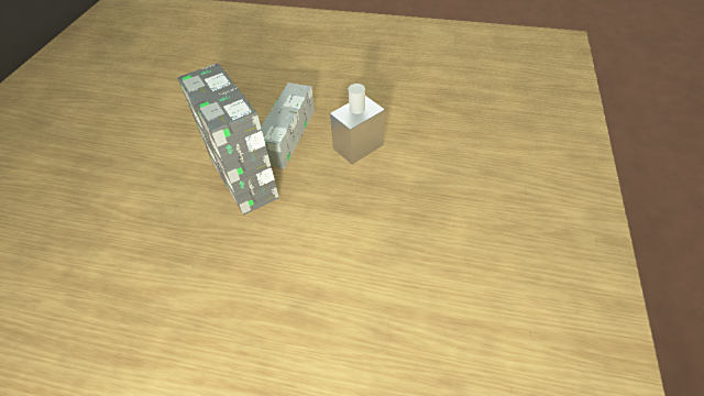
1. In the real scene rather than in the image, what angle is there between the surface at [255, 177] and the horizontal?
About 90 deg
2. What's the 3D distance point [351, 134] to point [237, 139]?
About 158 mm
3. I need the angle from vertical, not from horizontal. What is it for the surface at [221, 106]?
About 90 deg
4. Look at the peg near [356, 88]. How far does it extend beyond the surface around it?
About 33 mm
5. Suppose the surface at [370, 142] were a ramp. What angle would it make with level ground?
About 90 deg
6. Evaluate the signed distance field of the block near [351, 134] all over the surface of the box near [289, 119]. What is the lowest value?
About 54 mm
